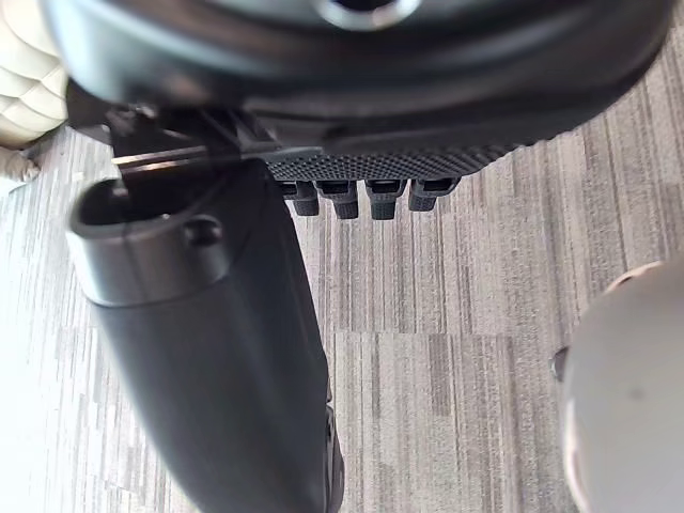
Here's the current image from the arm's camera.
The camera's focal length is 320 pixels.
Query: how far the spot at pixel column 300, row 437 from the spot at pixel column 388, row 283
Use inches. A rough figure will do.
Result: roughly 25 inches
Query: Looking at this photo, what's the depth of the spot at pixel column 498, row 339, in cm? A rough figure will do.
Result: Close to 58 centimeters.
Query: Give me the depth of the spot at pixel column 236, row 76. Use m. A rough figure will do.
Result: About 0.04 meters from the camera.
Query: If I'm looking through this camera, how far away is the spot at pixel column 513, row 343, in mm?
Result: 568 millimeters.
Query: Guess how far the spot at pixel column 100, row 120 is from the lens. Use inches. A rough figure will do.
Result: About 2 inches from the camera.
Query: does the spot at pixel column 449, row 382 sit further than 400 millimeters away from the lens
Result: Yes
